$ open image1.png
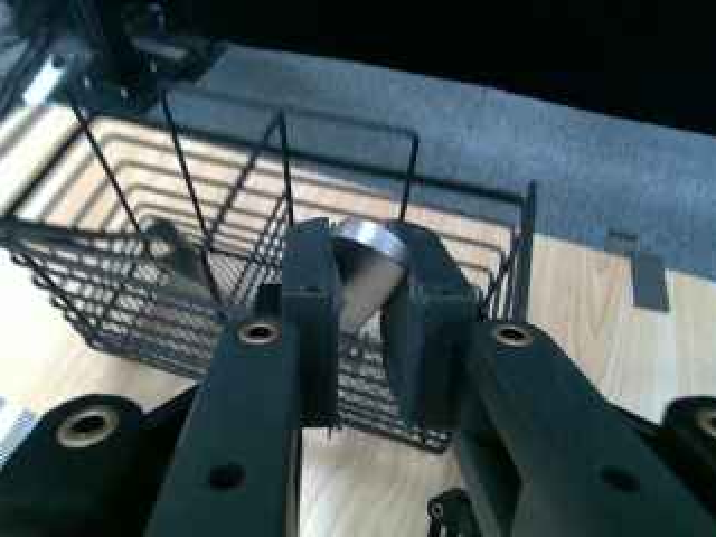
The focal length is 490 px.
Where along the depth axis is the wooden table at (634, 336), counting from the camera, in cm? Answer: Roughly 30.4 cm from the viewpoint.
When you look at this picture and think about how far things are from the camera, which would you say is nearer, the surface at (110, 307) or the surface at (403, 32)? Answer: The surface at (110, 307), I think.
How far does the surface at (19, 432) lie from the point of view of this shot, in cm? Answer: It's about 25.7 cm away.
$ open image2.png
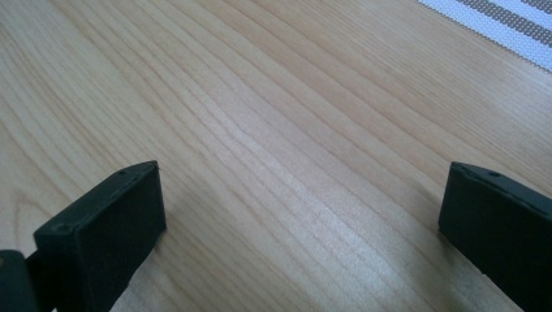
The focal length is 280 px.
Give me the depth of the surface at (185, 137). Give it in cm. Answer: The camera is 11.2 cm from the surface at (185, 137).
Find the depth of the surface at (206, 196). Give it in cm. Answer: Its depth is about 10.1 cm.
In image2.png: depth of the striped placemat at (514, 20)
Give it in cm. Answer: The striped placemat at (514, 20) sits about 14.0 cm away.
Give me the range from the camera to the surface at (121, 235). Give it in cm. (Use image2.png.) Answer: 6.5 cm from the camera.
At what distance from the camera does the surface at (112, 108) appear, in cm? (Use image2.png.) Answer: That's 11.8 cm.
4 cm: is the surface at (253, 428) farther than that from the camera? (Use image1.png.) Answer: Yes
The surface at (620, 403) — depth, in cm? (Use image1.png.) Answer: Roughly 28.1 cm.
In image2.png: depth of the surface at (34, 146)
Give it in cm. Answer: It's 11.0 cm away.
